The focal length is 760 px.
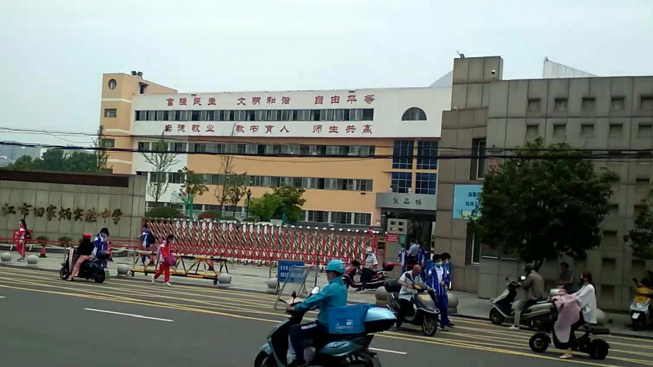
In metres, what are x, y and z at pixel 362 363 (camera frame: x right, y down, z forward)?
(0.44, 2.20, 9.19)

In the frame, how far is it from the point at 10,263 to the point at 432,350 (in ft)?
67.5

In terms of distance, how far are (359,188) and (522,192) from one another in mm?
48288

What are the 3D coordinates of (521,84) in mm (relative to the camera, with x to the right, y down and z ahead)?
(6672, -3375, 26122)

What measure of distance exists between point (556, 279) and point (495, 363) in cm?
1277

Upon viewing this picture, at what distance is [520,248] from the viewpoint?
2279cm

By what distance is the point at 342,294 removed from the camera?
951 cm

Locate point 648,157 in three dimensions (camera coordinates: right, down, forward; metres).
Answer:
(9.89, -0.80, 23.51)

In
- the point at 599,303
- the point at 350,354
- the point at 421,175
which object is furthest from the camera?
the point at 421,175

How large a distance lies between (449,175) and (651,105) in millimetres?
8312

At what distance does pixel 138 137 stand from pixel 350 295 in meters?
56.1

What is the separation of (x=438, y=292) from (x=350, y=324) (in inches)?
378

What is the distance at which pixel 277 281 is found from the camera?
2516 cm

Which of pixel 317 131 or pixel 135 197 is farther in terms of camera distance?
pixel 317 131

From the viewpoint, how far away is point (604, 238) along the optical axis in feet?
79.4

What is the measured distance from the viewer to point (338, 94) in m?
70.5

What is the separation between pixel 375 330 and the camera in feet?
31.0

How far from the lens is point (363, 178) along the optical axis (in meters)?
70.2

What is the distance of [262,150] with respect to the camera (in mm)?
76223

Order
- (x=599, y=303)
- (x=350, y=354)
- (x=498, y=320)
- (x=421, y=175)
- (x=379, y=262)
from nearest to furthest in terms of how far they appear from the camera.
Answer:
(x=350, y=354) → (x=498, y=320) → (x=599, y=303) → (x=379, y=262) → (x=421, y=175)

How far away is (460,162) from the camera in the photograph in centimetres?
2926

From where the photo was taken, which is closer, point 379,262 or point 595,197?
point 595,197
